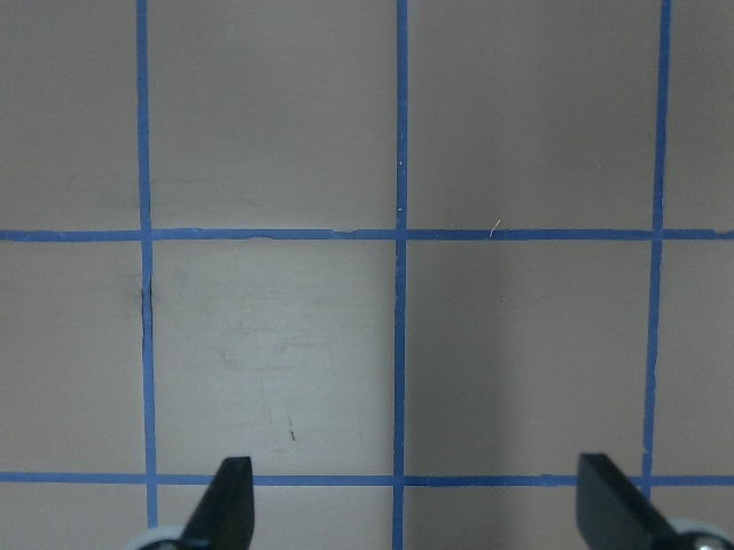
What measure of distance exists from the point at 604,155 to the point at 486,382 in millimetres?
240

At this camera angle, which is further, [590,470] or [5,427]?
[5,427]

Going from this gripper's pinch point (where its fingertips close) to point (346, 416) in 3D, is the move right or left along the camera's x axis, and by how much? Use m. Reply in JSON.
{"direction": "left", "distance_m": 0.036}

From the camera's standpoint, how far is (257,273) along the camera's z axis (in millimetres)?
503

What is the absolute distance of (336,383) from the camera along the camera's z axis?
1.671ft

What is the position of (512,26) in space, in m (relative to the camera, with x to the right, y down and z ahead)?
(0.129, -0.228, 0.487)

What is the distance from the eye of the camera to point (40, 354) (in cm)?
50.9

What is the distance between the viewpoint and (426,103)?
19.38 inches

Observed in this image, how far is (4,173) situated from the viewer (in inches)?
19.61

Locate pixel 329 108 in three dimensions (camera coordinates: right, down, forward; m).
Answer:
(-0.039, -0.154, 0.493)

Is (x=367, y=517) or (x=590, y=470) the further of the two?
(x=367, y=517)

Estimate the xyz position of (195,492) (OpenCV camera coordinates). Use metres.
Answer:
(-0.172, 0.213, 0.516)

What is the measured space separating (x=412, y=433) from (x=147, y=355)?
26.5 cm

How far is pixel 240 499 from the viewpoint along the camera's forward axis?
13.3cm

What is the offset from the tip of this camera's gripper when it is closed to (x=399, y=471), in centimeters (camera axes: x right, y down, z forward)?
(1.5, 13.3, 35.3)

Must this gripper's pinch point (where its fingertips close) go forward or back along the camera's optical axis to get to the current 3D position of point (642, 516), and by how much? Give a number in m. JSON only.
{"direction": "back", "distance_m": 0.048}

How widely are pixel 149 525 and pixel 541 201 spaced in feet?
1.614

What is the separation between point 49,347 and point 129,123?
22.8cm

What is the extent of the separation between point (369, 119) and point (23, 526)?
1.711 feet

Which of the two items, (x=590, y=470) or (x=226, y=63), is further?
(x=226, y=63)

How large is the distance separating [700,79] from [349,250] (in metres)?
0.362

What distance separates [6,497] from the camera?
1.698 feet

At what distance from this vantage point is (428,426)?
0.511 m

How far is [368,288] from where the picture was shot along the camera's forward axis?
503mm

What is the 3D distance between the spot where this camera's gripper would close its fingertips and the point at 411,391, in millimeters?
354
